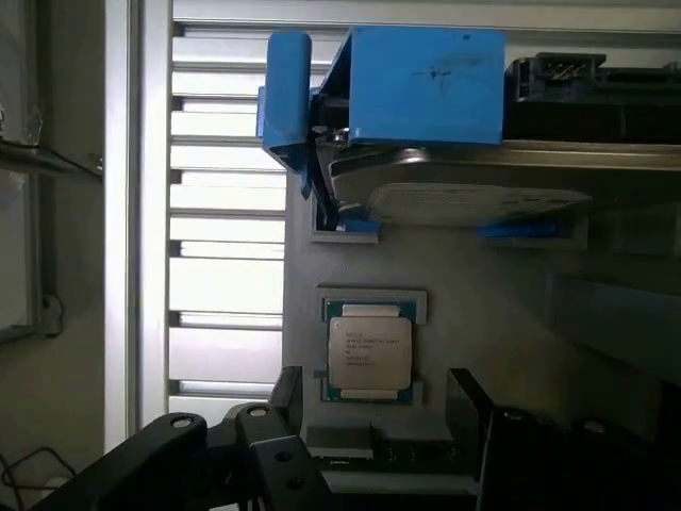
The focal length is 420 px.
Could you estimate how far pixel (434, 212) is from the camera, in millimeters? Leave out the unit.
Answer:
159
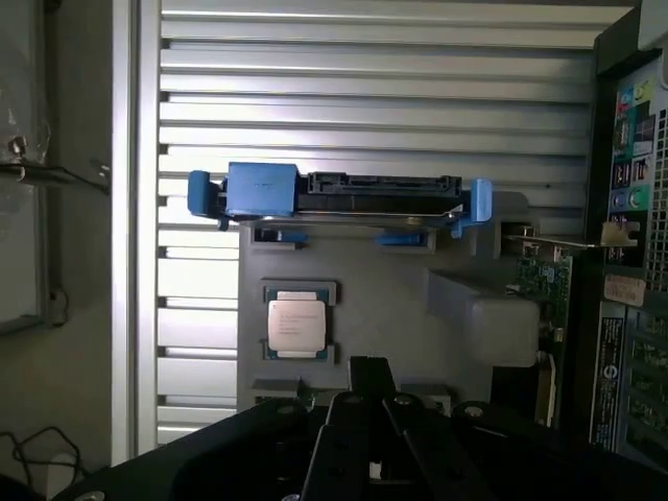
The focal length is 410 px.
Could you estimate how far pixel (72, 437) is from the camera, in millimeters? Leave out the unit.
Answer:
1179
